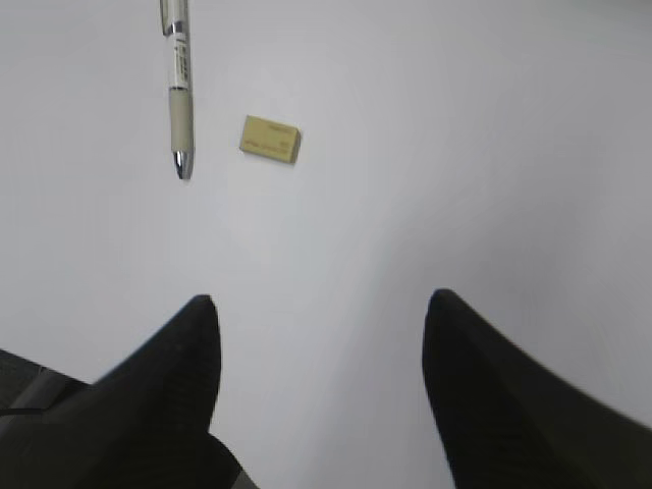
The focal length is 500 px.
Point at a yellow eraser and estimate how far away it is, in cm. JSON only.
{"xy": [266, 138], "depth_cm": 29.7}
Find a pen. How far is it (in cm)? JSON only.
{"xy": [179, 102], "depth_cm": 30.1}
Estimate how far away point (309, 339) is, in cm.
30.7
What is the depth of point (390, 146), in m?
0.305
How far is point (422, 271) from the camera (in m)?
0.304
